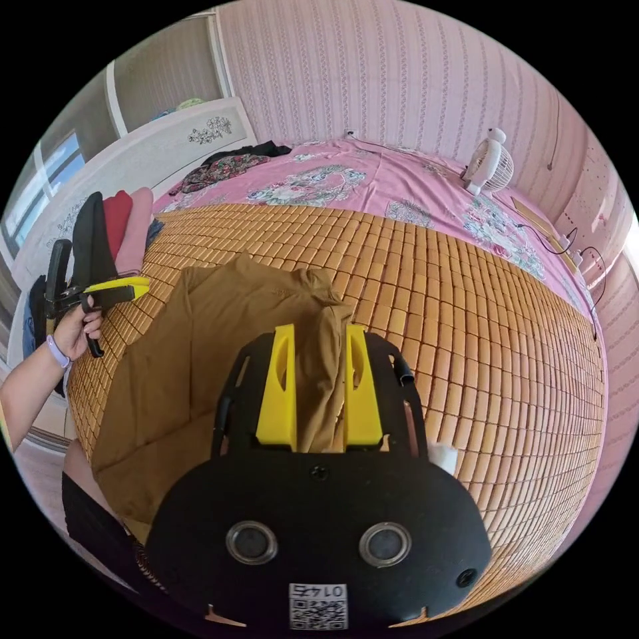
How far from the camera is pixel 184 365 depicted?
231 millimetres

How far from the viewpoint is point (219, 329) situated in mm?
255

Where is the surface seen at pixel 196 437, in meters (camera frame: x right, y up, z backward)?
(-0.154, -0.142, -0.180)

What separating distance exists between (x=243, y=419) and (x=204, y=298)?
0.958 feet

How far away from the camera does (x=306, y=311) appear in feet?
0.834

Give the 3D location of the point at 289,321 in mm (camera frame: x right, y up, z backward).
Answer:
(-38, 5, -250)

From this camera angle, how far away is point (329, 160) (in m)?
0.615

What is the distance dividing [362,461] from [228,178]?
3.246ft

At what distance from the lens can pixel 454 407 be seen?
0.565 feet

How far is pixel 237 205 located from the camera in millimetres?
455

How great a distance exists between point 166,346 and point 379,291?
349 millimetres

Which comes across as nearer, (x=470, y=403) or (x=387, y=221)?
(x=470, y=403)

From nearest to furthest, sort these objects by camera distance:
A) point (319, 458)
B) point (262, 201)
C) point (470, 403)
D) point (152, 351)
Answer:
point (319, 458), point (470, 403), point (152, 351), point (262, 201)

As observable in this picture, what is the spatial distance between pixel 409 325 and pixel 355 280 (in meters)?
0.102

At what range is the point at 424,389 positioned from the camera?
0.188m

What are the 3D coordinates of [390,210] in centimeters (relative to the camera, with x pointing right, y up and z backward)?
(16.7, 26.3, -36.6)

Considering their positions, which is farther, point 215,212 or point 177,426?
point 215,212

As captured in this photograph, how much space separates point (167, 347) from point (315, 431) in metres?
0.265

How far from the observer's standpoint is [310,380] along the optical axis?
0.205 meters

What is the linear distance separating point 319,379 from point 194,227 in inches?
21.18

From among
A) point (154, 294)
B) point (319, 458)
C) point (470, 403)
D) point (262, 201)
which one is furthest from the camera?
point (262, 201)

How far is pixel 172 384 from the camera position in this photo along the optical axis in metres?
0.215
